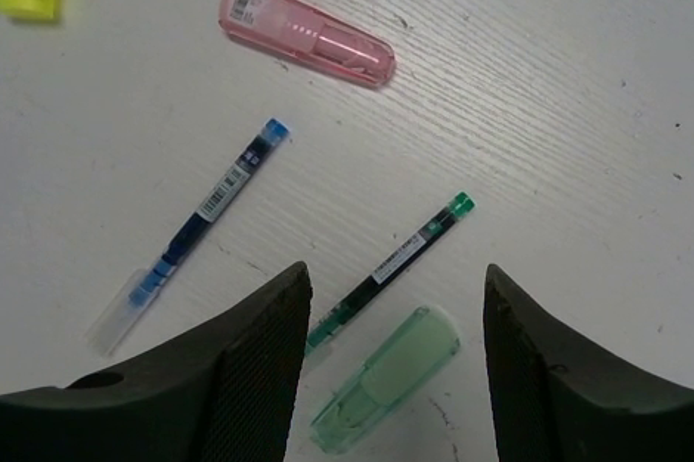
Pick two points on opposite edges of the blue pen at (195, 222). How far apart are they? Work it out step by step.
Actual size ≈ 14.5 cm
Opposite edges: (95, 347), (278, 121)
Size in pixels = √((278 − 95)² + (347 − 121)²) = 291 px
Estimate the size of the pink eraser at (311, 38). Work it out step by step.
Actual size ≈ 8.6 cm
Opposite edges: (222, 0), (392, 73)
Size in pixels = √((392 − 222)² + (73 − 0)²) = 185 px
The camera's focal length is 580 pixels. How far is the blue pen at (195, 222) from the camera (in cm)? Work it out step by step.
Distance = focal length × actual size / size in pixels = 580 × 14.5 / 291 = 28.9 cm
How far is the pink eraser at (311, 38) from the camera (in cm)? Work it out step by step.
Distance = focal length × actual size / size in pixels = 580 × 8.6 / 185 = 27.0 cm
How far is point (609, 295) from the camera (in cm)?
28.0
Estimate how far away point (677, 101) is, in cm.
27.9
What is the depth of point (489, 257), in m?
0.280
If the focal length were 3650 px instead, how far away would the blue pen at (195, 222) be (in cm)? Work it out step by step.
Distance = focal length × actual size / size in pixels = 3650 × 14.5 / 291 = 181.9 cm
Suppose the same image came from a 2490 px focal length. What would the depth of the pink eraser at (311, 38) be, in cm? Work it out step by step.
Distance = focal length × actual size / size in pixels = 2490 × 8.6 / 185 = 115.8 cm
